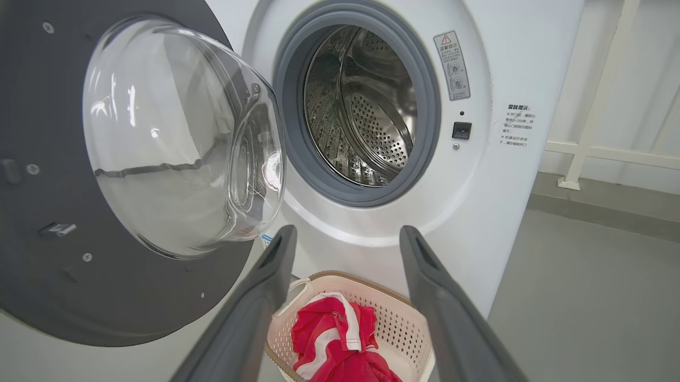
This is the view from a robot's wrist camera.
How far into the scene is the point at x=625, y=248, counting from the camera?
83.2 centimeters
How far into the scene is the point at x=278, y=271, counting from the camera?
8.5 centimeters
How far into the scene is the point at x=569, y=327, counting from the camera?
60.5 centimeters
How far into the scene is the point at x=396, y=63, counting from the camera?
69.6 centimeters
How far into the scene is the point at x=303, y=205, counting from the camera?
63.3 centimeters
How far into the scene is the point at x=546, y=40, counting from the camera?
25.6 centimeters
